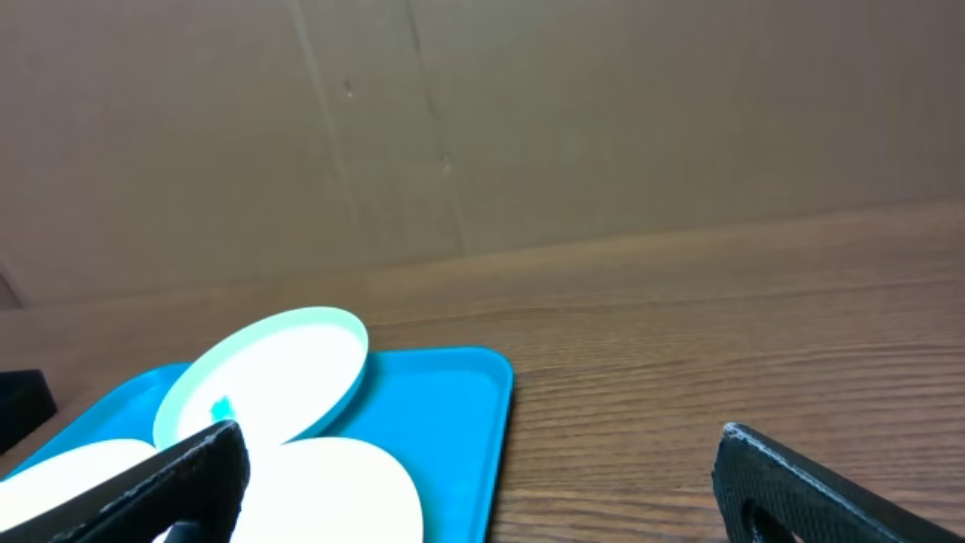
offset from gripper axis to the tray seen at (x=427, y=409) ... Left: 41 millimetres, down: 186 millimetres.
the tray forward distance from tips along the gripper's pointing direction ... 230 millimetres.
